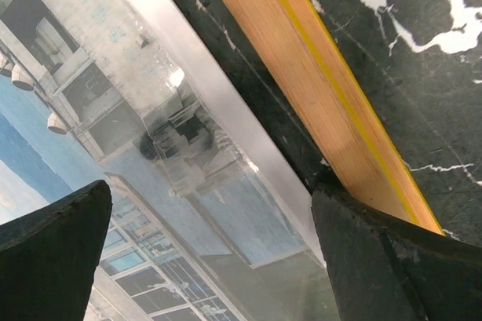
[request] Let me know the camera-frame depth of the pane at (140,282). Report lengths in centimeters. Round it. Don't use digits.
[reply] Twenty-one centimetres
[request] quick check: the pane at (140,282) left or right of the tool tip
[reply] Left
